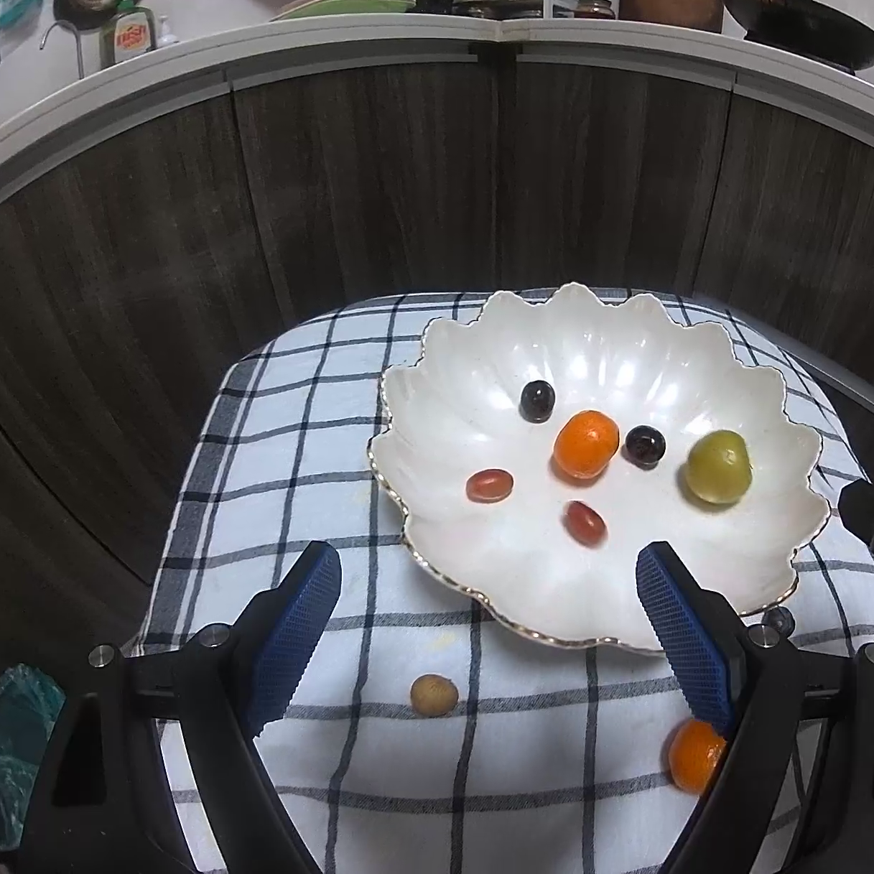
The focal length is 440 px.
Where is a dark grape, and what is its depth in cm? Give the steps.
Location: (538, 396)
Edge pixels: (533, 422), (541, 380)
Size in pixels = √((541 − 533)² + (422 − 380)²) = 43 px
True size ≈ 3.1 cm
Distance from the camera = focal length × true size ÷ size in pixels = 440 × 3.1 ÷ 43 = 31.7 cm
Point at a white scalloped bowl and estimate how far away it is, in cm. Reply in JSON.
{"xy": [623, 360], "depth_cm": 34.4}
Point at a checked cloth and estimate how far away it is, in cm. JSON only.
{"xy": [543, 775], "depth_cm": 16.6}
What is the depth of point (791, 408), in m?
0.338
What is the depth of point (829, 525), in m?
0.254
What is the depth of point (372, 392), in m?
0.354
